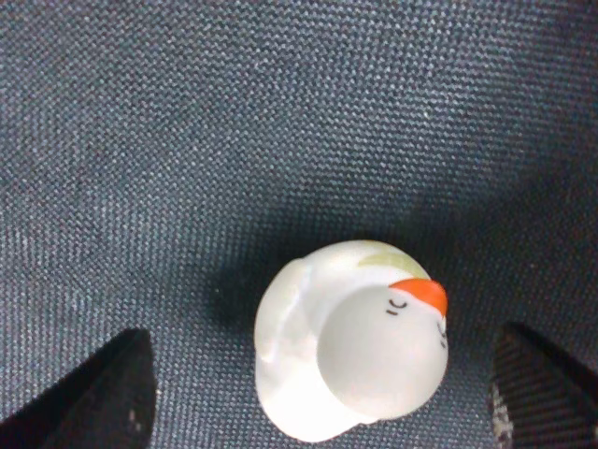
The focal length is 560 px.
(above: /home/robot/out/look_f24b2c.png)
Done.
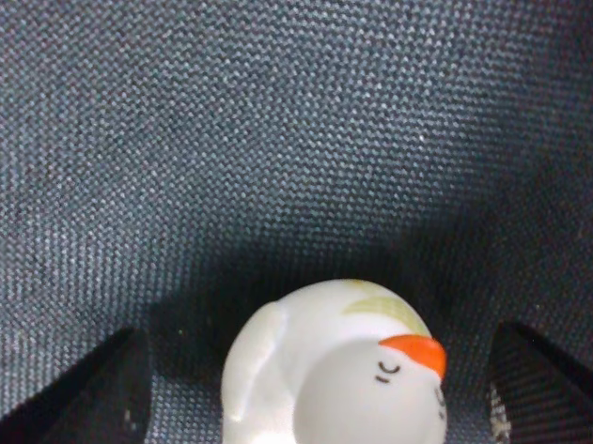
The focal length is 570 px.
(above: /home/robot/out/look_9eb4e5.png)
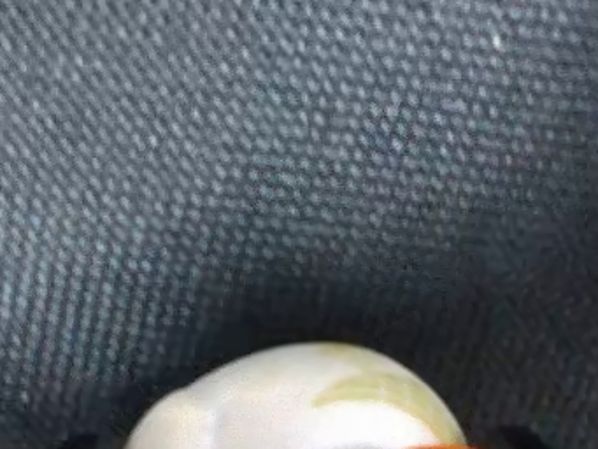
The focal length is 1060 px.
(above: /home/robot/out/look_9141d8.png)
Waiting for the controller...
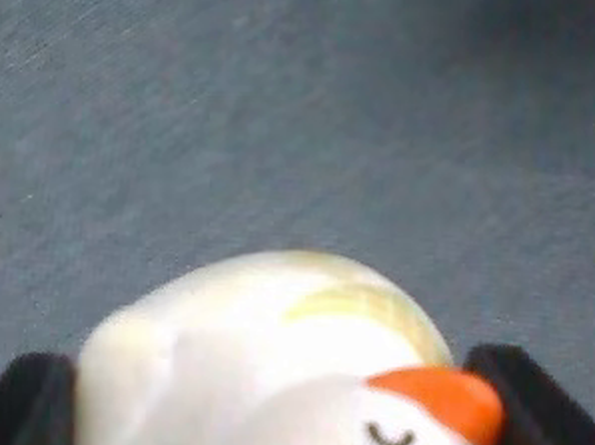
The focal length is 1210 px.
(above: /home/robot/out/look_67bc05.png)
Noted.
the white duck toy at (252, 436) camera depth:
10.4 cm
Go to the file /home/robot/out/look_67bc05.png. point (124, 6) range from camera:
28.3 cm
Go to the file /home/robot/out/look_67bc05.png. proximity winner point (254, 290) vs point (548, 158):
Point (254, 290)
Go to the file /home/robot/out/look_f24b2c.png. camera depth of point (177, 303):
15.2 cm
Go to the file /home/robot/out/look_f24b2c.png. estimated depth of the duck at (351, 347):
11.6 cm
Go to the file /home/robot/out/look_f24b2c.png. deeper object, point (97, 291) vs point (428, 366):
Point (97, 291)
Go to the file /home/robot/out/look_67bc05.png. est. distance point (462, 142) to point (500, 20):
3.2 cm
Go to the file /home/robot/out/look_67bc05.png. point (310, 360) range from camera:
10.6 cm
